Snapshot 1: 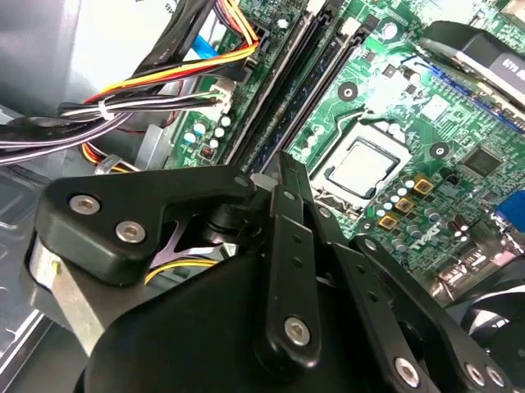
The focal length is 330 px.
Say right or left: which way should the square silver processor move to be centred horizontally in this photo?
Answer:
Left
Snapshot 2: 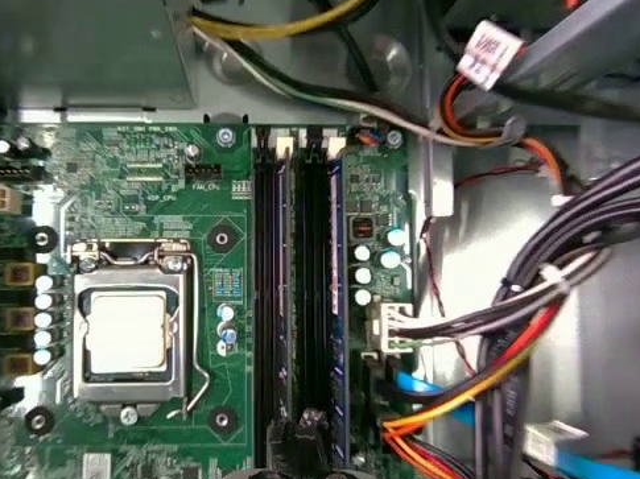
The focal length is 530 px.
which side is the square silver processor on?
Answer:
Left
